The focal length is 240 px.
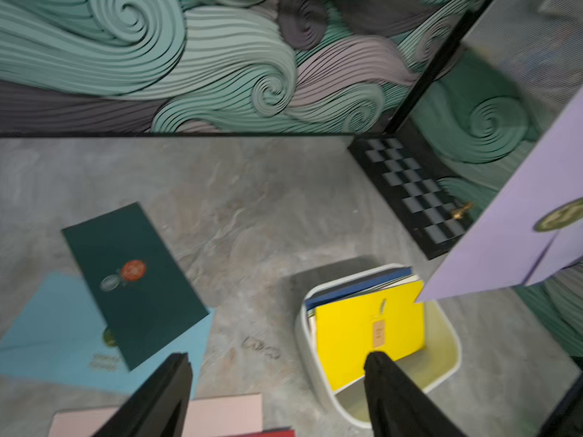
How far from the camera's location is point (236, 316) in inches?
14.01

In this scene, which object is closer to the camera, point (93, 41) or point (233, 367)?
point (233, 367)

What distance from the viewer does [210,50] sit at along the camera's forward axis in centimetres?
47.4

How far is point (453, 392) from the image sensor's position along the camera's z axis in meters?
0.412

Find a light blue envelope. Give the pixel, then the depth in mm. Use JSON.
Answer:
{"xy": [46, 341], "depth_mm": 265}

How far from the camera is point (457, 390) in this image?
415 millimetres

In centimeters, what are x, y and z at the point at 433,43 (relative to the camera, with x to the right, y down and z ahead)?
(38.4, -44.7, 69.9)

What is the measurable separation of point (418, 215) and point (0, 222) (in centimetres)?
74.5

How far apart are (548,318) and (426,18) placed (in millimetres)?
719

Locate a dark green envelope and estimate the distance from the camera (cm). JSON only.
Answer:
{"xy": [133, 283], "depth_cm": 33.0}

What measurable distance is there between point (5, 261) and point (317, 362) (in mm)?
416

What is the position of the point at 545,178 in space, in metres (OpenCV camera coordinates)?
(0.130, -0.019, 0.134)

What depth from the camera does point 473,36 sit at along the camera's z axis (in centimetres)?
58.8

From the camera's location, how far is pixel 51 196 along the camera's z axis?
14.04 inches

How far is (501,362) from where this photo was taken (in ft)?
1.580

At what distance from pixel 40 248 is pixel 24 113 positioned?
0.897 feet

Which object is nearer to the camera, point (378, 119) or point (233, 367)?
point (233, 367)

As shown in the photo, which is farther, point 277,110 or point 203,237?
point 277,110

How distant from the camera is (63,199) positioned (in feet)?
1.181
